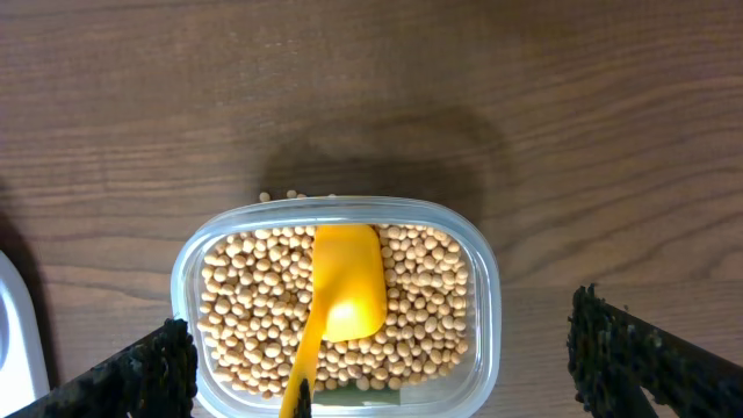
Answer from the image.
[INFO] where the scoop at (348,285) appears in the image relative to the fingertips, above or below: above
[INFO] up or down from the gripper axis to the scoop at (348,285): down
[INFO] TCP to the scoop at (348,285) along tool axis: 7.7 cm
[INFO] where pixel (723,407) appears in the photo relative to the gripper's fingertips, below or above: below
